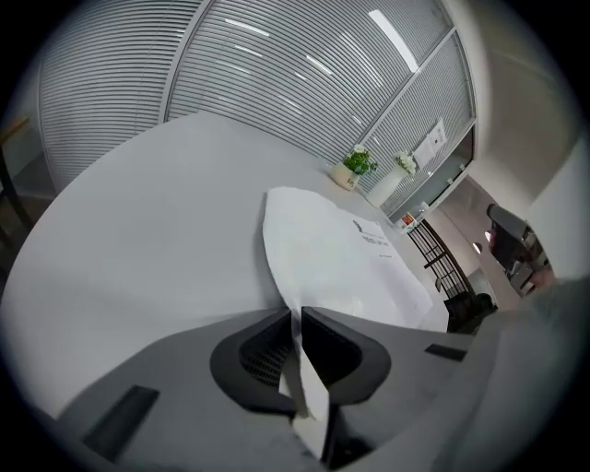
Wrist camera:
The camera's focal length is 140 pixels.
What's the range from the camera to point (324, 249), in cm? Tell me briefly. Measured from the camera, point (324, 249) is 16.8cm away.
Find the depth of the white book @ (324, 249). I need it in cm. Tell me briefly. The estimated depth of the white book @ (324, 249) from the camera is 16.6cm.
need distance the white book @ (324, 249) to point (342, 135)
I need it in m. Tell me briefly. Between the white book @ (324, 249) and point (342, 135), the distance is 0.929m.
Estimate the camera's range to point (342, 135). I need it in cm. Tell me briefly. Along the camera's viewing axis, point (342, 135) is 75.6cm out.
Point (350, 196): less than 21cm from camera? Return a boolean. false
